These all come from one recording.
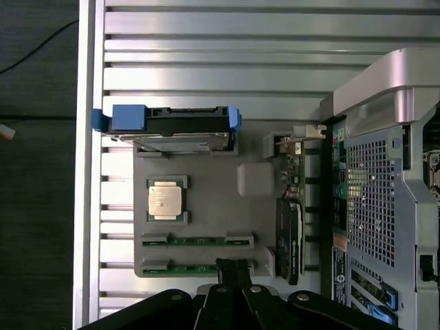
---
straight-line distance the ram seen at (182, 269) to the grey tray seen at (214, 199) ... 3.9 inches
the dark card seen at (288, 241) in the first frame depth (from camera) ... 11.7 inches
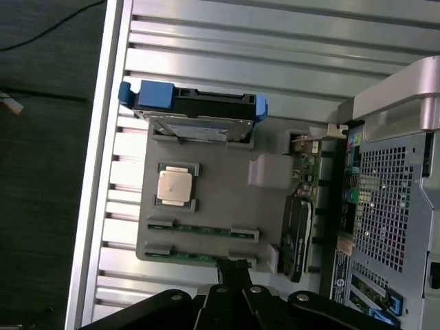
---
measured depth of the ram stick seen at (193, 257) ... 13.8 inches
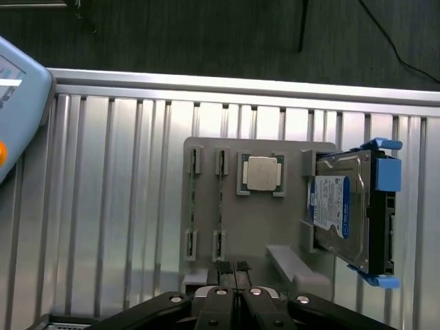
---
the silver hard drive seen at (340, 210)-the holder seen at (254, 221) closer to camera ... The silver hard drive
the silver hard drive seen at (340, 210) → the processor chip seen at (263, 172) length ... 4.5 inches
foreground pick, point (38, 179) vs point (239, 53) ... Point (38, 179)
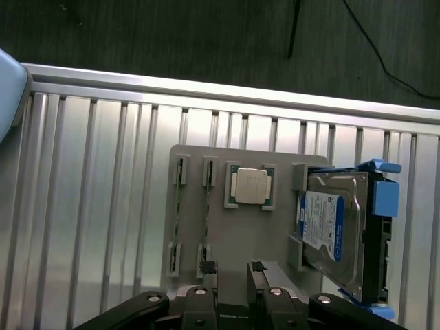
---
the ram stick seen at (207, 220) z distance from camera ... 13.5 inches
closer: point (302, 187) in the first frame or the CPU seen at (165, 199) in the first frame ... Point (302, 187) in the first frame
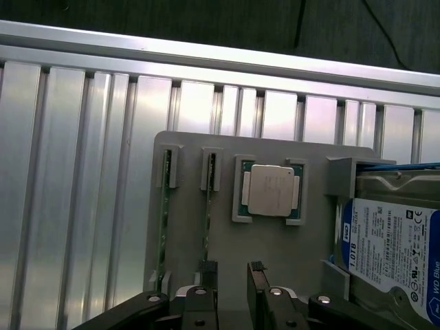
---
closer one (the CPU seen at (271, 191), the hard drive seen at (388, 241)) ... The hard drive
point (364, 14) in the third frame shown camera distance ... 50.1 inches
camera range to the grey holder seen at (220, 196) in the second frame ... 14.3 inches
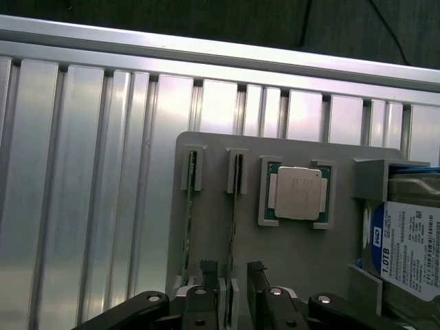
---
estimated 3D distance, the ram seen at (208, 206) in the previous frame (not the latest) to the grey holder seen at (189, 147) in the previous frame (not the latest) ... 2.2 inches
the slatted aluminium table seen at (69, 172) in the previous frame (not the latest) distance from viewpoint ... 9.5 inches
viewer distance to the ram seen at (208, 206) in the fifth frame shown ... 8.8 inches
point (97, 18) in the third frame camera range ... 48.9 inches
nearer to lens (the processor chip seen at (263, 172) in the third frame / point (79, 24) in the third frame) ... The processor chip seen at (263, 172) in the third frame
